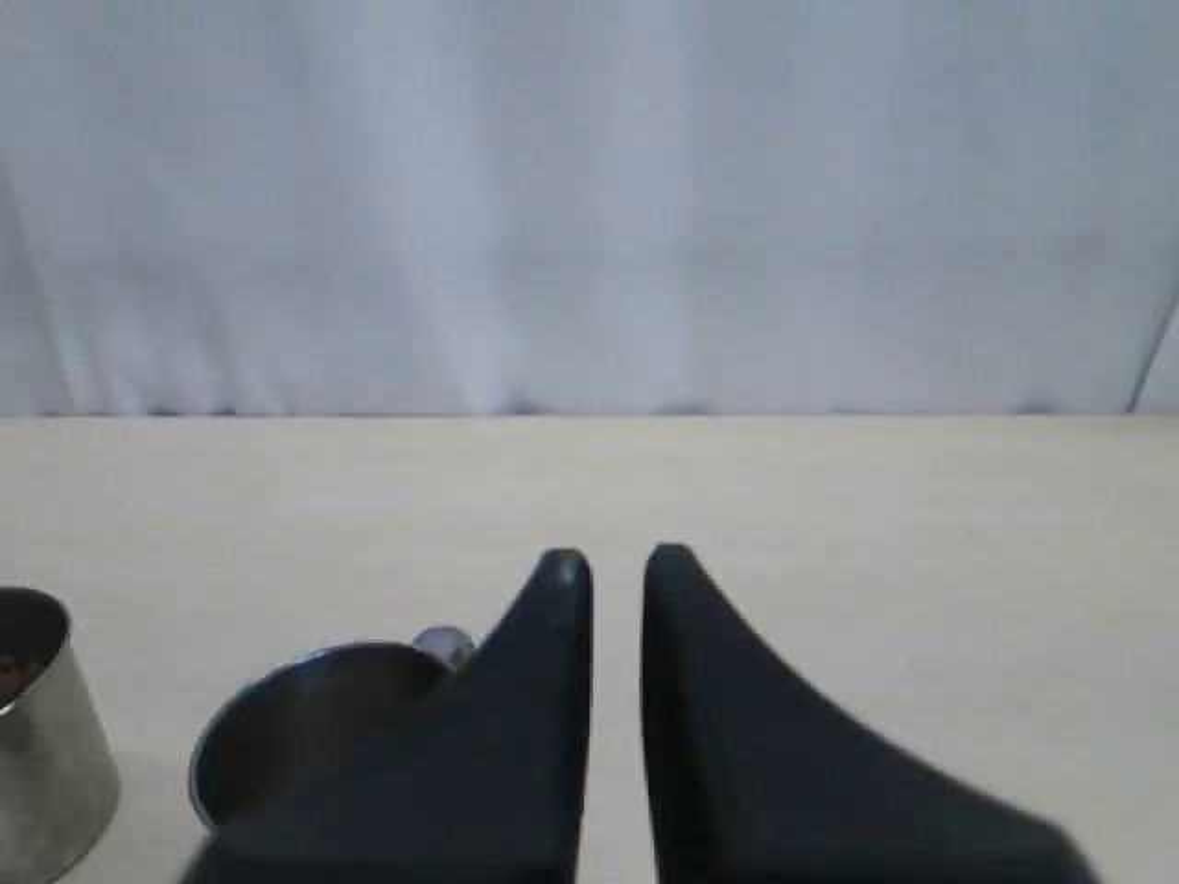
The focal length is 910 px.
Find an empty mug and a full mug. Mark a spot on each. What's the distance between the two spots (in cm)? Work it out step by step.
Empty mug: pixel (323, 708), depth ≈ 33.3 cm
Full mug: pixel (34, 721), depth ≈ 31.8 cm
Difference in the image plane ≈ 9.6 cm
Depth difference = 33.3 - 31.8 = 1.5 cm
Straight-line distance = √(difference in the image plane² + depth difference²) = √(9.6² + 1.5²) = 9.7 cm
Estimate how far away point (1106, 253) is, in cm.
57.9
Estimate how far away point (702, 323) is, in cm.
61.4
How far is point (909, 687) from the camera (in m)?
0.420
